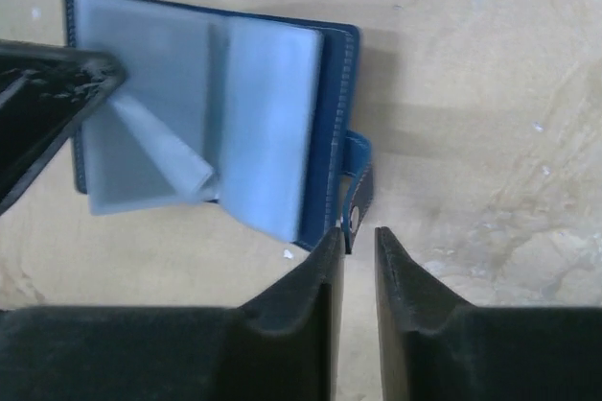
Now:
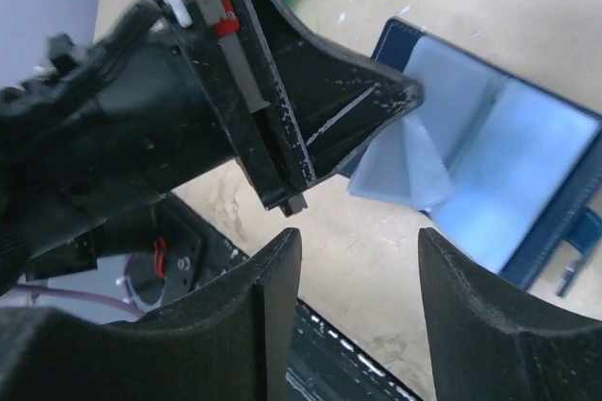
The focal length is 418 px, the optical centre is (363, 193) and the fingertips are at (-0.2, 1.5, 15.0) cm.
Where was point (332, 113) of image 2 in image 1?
out of view
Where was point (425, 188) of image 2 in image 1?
[179, 175]
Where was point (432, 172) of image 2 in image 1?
[175, 154]
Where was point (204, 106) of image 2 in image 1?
out of view
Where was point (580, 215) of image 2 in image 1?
[345, 142]
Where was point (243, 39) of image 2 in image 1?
out of view
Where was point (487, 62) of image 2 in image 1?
[200, 7]
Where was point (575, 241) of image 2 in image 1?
[352, 171]
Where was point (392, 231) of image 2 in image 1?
[195, 236]
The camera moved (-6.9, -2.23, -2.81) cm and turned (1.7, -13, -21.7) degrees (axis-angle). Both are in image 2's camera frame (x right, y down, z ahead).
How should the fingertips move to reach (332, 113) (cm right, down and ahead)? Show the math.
Same point in image 1: out of view, so can't triangulate
Estimated depth: about 18.4 cm
Right of the camera = (x - centre x) * depth / focal length = (332 - 363) * 18.4 / 418 = -1.4 cm
Down from the camera = (y - centre y) * depth / focal length = (113 - 193) * 18.4 / 418 = -3.5 cm
Offset = (right, down, depth) - fingertips = (-1.4, -3.5, 18.4) - (-0.2, 1.5, 15.0) = (-1.2, -5.0, 3.4) cm
Between the fingers? no
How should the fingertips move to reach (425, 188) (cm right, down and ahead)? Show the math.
Same point in image 1: (179, 175)
Lens distortion: small
Corrected for the turn = (179, 175) rotated by (-1.7, 13, 21.7) degrees = (298, 143)
Shift in x = 298 - 425 = -127 px
Pixels from centre = 298 - 363 = -65 px
Depth = (focal length * move right - pixels from centre * move ahead) / shift = (418 * (-6.9) - (-65) * (-2.81)) / (-127) = (-2884.2 - 182.65) / (-127) = -3066.85 / (-127) = 24.1 cm
Right of the camera = (x - centre x) * depth / focal length = (425 - 363) * 24.1 / 418 = 3.6 cm
Down from the camera = (y - centre y) * depth / focal length = (188 - 193) * 24.1 / 418 = -0.3 cm
Offset = (right, down, depth) - fingertips = (3.6, -0.3, 24.1) - (-0.2, 1.5, 15.0) = (3.8, -1.8, 9.1) cm
Between the fingers? no
